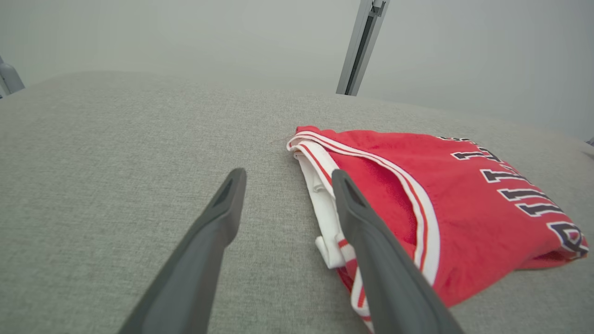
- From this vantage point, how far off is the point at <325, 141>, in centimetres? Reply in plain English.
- 21.6 cm, roughly.
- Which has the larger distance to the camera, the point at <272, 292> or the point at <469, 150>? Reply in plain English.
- That would be the point at <469, 150>.
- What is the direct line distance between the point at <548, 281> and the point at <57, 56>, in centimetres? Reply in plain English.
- Approximately 102.5 cm.
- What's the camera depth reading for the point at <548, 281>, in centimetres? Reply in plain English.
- I'd estimate 16.8 cm.
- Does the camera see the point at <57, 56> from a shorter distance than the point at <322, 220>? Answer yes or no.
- No.
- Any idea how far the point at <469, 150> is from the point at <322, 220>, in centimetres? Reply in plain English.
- Roughly 18.5 cm.
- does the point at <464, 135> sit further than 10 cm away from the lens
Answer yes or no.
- Yes.
